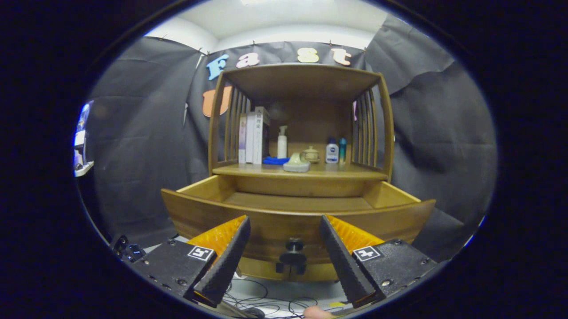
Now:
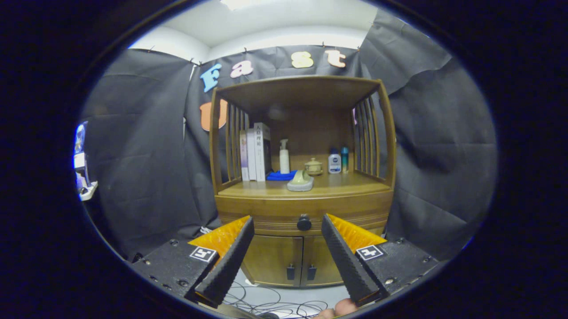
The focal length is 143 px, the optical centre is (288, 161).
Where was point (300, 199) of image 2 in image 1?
[295, 179]
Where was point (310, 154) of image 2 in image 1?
[308, 143]
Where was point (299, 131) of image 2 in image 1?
[299, 120]
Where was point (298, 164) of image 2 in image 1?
[295, 151]
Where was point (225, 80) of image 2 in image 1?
[231, 70]
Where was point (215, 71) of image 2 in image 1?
[222, 60]
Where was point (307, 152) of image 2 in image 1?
[305, 141]
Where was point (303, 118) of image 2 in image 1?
[304, 108]
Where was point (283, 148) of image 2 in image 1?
[282, 134]
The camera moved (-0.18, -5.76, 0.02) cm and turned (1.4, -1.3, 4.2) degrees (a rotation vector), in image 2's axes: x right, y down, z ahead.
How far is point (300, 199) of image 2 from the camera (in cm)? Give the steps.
Same point in image 1: (295, 179)
Lens distortion: too large to triangulate
Depth ~ 35.7 cm
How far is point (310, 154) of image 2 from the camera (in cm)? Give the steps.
Same point in image 1: (308, 143)
Lens distortion: small
With the camera's turn undone = (308, 143) rotated by (-1.4, 1.3, -4.2) degrees = (310, 145)
Parallax in y = 145 - 154 = -9 px, too small to triangulate
Depth ~ 70.5 cm
